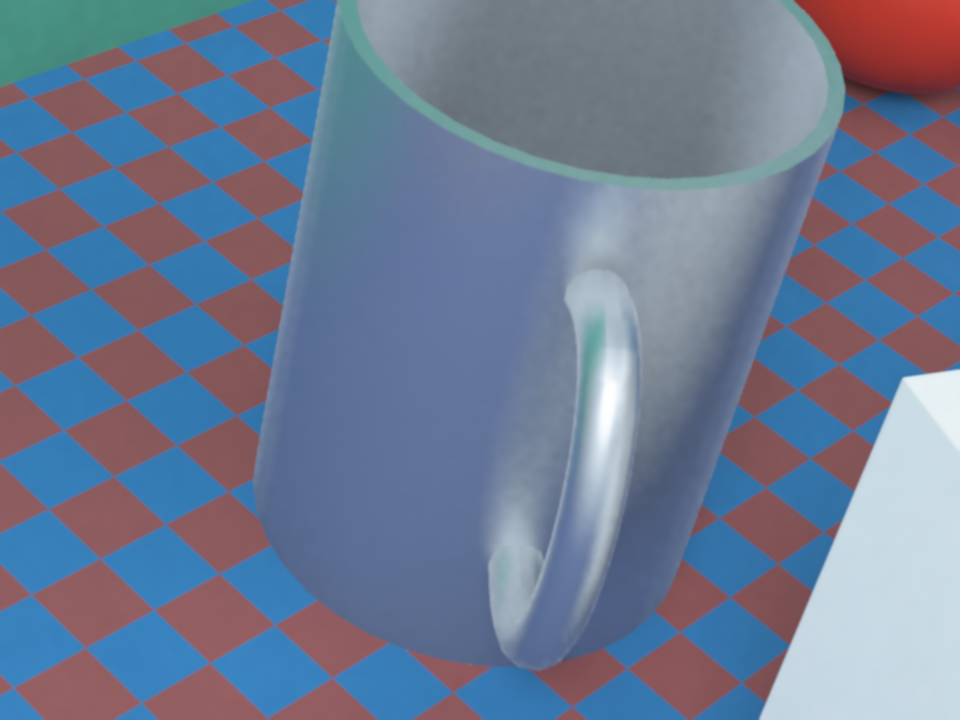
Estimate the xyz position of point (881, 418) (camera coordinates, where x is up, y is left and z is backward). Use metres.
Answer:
(-0.013, -0.089, -0.494)

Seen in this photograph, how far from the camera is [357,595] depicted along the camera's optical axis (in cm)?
41.1

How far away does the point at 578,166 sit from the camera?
1.452ft

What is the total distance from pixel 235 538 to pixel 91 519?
0.091 feet

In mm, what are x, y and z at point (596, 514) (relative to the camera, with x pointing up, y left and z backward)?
(-24, -18, -341)

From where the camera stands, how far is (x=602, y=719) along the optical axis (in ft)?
1.346

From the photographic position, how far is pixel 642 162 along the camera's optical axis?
43.6cm

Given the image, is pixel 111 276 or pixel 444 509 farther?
pixel 111 276

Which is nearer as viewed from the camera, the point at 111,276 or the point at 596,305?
the point at 596,305

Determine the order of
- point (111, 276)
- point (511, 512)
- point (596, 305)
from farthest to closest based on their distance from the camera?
point (111, 276) → point (511, 512) → point (596, 305)

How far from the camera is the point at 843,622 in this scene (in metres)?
0.328

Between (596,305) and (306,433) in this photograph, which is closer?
(596,305)

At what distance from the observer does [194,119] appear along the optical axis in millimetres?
529

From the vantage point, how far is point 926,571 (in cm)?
30.8

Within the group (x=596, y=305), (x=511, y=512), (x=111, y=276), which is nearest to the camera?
(x=596, y=305)

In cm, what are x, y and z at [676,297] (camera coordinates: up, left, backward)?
(1.0, -3.2, -36.2)

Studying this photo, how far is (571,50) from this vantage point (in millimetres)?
427

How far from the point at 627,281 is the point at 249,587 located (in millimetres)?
107

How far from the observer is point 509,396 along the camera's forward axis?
37.2 cm

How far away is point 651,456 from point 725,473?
8.4 centimetres

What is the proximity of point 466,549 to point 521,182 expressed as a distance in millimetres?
80

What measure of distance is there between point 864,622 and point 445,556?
0.097m

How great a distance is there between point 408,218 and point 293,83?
19.7cm
